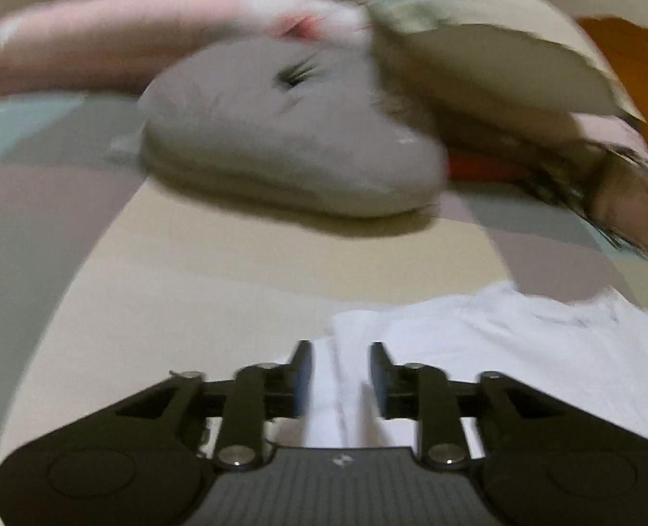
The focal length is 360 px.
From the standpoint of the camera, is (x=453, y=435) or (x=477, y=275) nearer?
(x=453, y=435)

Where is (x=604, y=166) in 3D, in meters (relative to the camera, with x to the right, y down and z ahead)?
(0.479, -0.168, 0.460)

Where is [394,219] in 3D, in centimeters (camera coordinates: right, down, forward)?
(6.6, -4.1, 33.0)

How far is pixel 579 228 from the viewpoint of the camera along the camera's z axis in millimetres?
438

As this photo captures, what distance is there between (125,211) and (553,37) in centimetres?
47.7

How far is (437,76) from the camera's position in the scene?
447 millimetres

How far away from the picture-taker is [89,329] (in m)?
0.17

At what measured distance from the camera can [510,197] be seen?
0.45 m

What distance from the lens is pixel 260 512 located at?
4.6 centimetres

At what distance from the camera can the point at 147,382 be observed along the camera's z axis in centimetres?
16.1

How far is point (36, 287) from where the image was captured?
179mm

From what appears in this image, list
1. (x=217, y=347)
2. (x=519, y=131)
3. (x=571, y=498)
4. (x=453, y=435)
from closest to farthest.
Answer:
(x=571, y=498) → (x=453, y=435) → (x=217, y=347) → (x=519, y=131)

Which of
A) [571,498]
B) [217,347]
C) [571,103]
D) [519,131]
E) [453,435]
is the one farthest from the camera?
[519,131]

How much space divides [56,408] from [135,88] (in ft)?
1.78

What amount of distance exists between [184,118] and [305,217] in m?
0.13

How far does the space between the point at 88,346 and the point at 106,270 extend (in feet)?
0.20

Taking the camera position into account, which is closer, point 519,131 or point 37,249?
point 37,249

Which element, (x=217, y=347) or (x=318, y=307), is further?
(x=318, y=307)

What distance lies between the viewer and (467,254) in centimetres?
31.2

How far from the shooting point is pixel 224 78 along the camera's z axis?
29.5 cm

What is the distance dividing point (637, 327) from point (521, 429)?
366 millimetres

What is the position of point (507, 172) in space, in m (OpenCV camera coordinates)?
(0.279, -0.139, 0.485)

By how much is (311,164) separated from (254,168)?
0.04m
